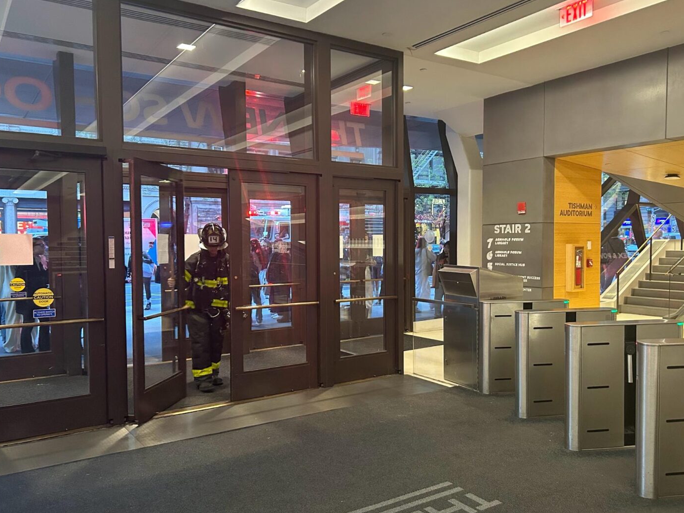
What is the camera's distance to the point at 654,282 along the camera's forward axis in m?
12.9

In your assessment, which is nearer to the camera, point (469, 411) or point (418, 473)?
point (418, 473)

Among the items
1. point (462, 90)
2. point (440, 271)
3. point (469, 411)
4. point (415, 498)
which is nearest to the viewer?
point (415, 498)

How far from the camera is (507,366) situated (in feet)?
18.3

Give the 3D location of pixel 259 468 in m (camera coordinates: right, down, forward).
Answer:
(-0.55, 1.42, 3.72)

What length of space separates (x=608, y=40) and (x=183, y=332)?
523 cm

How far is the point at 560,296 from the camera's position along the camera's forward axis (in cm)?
760

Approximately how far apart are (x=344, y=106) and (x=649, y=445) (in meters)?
4.30

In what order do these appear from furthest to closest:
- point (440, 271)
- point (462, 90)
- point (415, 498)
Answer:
1. point (462, 90)
2. point (440, 271)
3. point (415, 498)

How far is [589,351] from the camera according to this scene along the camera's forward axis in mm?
4000

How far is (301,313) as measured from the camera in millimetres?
6036

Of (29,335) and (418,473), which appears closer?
(418,473)

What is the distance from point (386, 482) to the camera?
347cm

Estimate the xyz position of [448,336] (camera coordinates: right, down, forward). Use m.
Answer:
(1.17, 0.88, 6.14)

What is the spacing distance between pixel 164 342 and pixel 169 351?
0.42 feet

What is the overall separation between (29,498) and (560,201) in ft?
22.4

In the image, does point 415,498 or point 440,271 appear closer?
point 415,498

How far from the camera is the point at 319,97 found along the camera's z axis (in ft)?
18.9

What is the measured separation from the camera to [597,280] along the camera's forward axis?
802 cm

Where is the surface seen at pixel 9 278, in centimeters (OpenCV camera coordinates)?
(-251, 17, 426)

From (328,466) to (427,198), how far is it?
726cm

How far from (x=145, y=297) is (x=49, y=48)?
7.31 feet

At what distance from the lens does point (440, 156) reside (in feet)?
34.6
